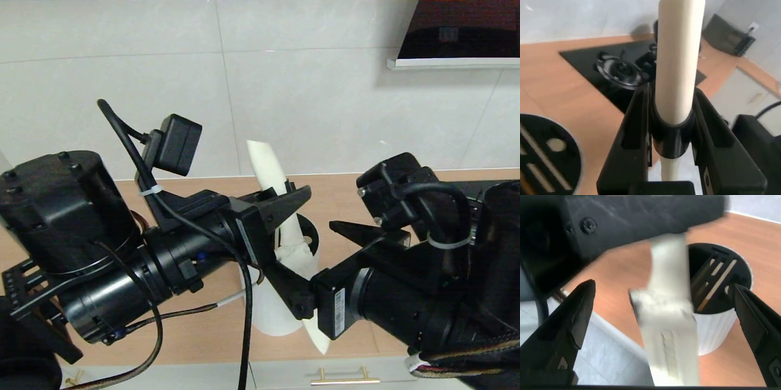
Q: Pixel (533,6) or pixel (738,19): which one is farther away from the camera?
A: pixel (738,19)
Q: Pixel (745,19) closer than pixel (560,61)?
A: no
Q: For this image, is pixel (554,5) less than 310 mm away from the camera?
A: no
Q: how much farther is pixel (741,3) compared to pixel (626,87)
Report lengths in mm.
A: 966 mm
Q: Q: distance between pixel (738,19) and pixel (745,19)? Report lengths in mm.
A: 54 mm
